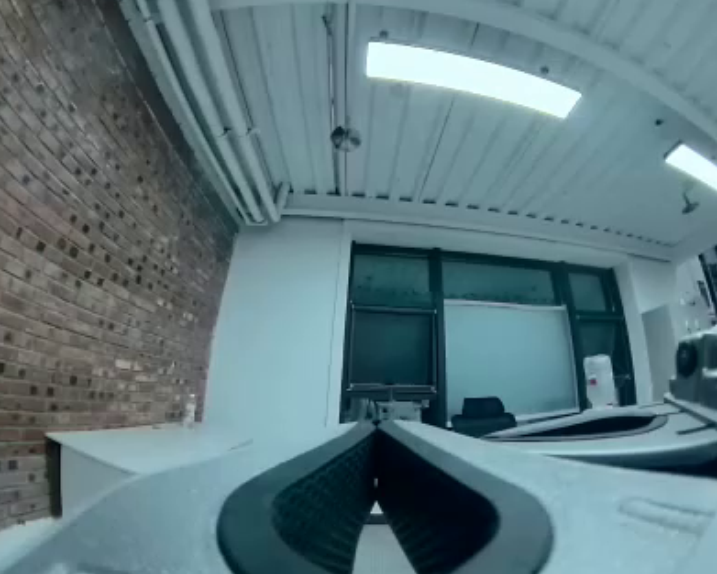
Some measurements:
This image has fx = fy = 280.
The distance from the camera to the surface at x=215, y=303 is 227.6 centimetres.
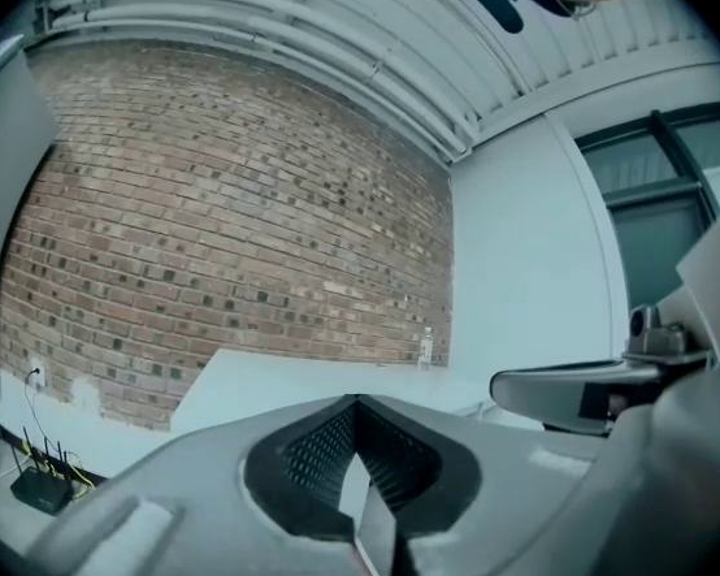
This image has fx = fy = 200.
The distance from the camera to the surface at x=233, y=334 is 66.5 centimetres.
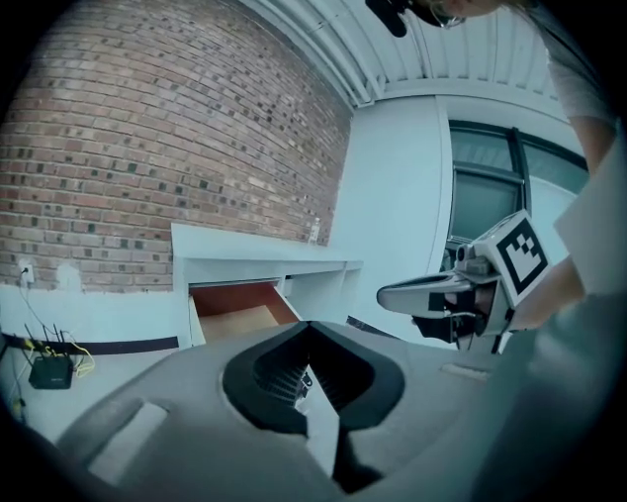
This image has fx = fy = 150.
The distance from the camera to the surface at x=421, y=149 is 109.4 centimetres.
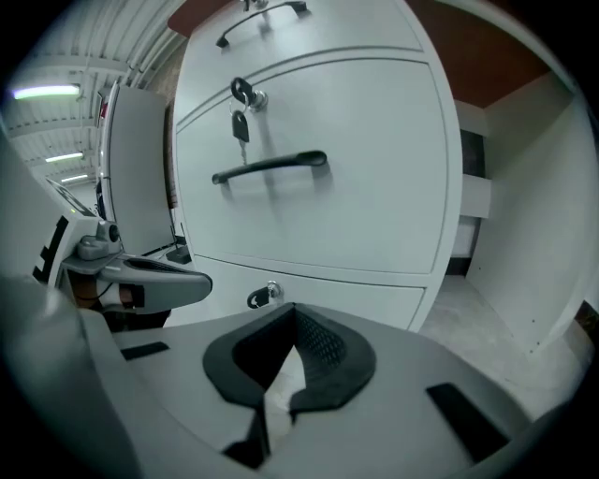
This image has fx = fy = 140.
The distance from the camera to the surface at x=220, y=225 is 15.4 centimetres.
